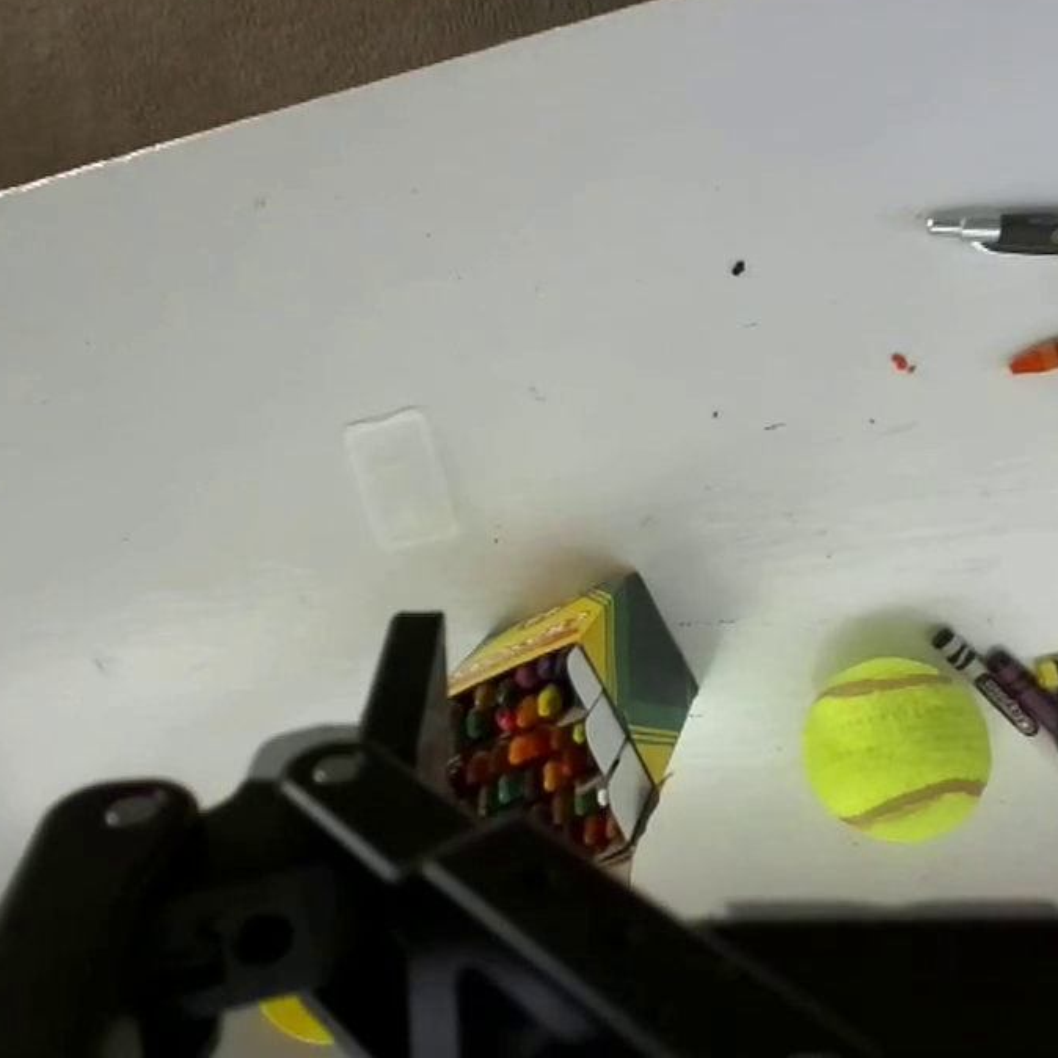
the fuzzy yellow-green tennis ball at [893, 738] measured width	62 mm
